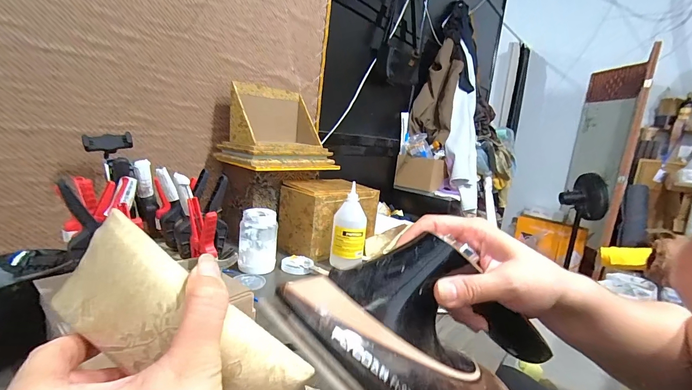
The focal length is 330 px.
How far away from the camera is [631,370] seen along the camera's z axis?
1.008 feet

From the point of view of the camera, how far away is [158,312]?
0.16 meters

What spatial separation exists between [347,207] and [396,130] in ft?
3.31

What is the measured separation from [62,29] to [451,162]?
4.719ft

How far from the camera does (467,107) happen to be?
1638mm

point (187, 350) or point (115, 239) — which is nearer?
point (187, 350)

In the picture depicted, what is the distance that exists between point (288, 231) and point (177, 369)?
685 mm

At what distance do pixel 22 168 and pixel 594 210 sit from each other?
2.88m

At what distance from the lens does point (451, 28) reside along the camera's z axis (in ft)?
5.46

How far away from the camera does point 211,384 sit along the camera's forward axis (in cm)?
14.2

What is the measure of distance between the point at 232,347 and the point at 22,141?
0.69 m

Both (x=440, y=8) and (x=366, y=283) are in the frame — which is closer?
(x=366, y=283)

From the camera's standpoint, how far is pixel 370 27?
4.356 ft

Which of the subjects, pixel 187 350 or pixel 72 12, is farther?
pixel 72 12

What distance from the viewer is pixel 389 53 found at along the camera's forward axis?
1.30 m

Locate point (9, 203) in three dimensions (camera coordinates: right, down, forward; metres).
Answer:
(-0.601, 0.016, 0.586)

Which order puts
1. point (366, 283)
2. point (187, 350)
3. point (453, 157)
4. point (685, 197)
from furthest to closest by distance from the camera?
point (685, 197), point (453, 157), point (366, 283), point (187, 350)

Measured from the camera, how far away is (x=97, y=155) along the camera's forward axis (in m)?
0.66

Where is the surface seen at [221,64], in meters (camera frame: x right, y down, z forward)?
(-0.310, -0.325, 0.816)

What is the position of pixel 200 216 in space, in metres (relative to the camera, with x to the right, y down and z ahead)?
(-0.166, 0.024, 0.375)

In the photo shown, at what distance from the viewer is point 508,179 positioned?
5.821 ft

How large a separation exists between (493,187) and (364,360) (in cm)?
181.7

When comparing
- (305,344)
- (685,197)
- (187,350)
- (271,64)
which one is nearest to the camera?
(187,350)
